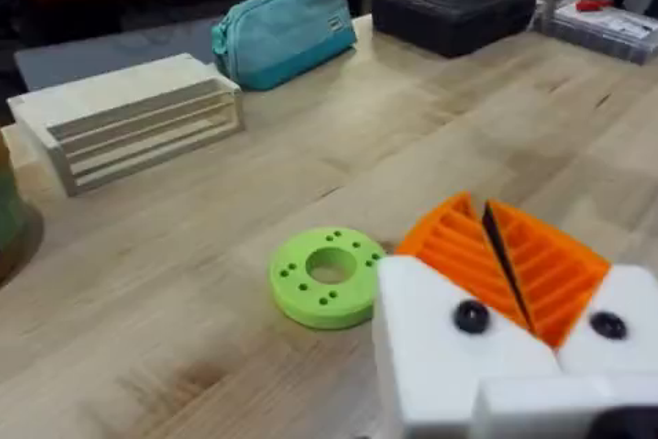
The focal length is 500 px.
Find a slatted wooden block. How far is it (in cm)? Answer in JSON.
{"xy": [131, 117], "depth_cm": 48.0}
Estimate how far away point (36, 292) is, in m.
0.358
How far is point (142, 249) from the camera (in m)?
0.397
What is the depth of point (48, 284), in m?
0.364
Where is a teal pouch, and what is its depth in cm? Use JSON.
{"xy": [287, 28], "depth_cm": 63.2}
